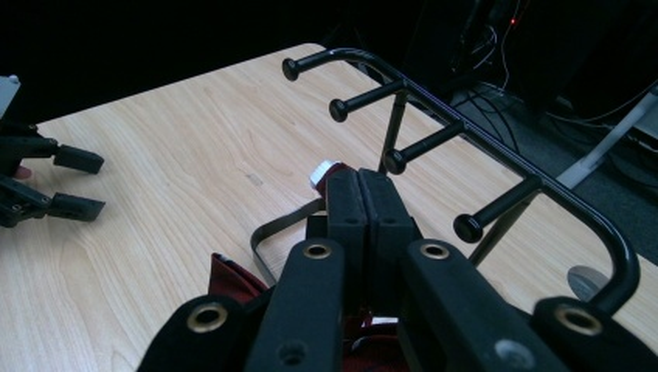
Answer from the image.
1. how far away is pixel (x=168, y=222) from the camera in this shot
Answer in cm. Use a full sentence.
Pixel (x=168, y=222) is at a depth of 34 cm.
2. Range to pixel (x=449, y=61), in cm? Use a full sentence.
The distance from the camera to pixel (x=449, y=61) is 153 cm.
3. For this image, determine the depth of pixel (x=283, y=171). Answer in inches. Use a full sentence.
The distance between the lens and pixel (x=283, y=171) is 16 in.
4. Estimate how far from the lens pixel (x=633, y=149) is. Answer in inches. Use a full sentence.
Pixel (x=633, y=149) is at a depth of 62 in.
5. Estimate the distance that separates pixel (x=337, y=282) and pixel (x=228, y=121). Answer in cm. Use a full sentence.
A straight line from pixel (x=337, y=282) to pixel (x=228, y=121) would be 42 cm long.
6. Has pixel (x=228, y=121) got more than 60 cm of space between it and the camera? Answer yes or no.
no
